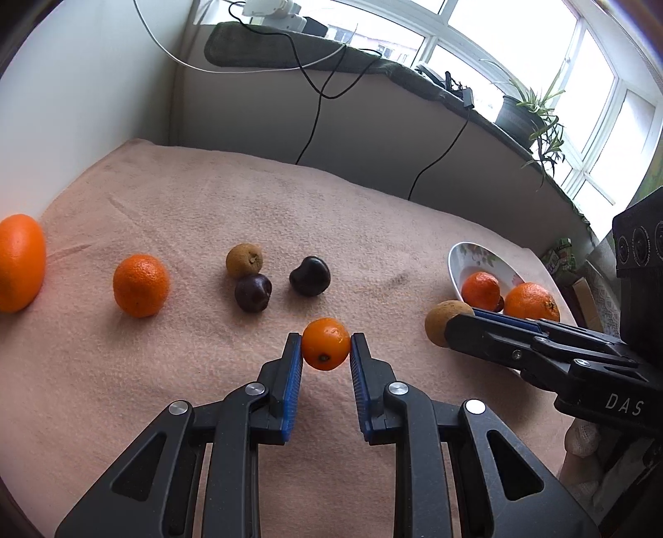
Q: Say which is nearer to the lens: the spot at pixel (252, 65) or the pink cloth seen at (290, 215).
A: The pink cloth seen at (290, 215)
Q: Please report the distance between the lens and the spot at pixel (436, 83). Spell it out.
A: Fifty-three centimetres
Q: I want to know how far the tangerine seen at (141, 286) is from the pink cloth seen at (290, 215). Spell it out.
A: Fifteen centimetres
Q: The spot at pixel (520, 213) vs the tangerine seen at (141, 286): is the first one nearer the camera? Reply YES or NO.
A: NO
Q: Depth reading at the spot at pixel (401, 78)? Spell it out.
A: Thirty-three centimetres
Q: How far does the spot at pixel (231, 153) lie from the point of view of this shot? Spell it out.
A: Twenty-eight centimetres
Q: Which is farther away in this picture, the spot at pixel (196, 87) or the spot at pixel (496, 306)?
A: The spot at pixel (196, 87)
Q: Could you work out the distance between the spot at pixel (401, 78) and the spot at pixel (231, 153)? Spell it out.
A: Thirty-one centimetres
